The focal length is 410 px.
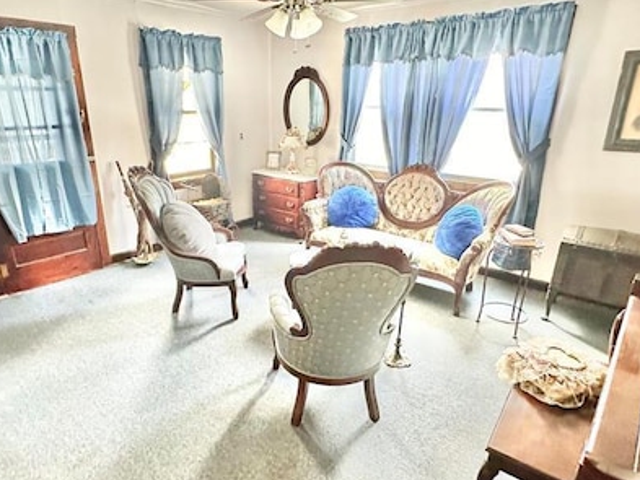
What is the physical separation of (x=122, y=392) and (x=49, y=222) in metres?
1.95

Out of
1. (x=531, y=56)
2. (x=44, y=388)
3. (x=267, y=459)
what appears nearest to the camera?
(x=267, y=459)

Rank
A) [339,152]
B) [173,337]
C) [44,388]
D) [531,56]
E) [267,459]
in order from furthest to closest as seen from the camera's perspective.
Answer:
1. [339,152]
2. [531,56]
3. [173,337]
4. [44,388]
5. [267,459]

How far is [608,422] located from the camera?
1206 mm

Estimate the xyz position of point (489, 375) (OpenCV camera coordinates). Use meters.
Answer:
(1.02, 0.84, 2.58)

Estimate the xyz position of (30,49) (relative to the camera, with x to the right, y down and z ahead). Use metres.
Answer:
(-2.25, -1.47, 3.07)

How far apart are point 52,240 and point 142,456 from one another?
8.11 ft

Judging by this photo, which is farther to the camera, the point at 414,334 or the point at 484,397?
the point at 414,334

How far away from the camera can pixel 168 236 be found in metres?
2.74

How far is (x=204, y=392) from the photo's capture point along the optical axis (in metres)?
2.28

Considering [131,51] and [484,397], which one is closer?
[484,397]

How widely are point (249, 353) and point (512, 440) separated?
5.57 ft

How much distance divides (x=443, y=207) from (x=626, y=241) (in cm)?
131

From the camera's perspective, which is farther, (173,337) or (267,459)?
(173,337)

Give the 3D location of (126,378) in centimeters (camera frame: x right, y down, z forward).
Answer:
(-117, 83, 234)

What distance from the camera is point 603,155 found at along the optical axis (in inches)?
134

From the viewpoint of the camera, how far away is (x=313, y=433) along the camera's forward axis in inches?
80.5

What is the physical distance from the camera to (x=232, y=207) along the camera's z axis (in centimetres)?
514

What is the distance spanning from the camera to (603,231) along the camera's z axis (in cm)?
324

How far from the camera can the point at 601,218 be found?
349cm

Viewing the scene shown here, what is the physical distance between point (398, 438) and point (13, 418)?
78.0 inches

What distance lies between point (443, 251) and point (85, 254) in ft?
10.7

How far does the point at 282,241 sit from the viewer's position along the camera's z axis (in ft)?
16.1
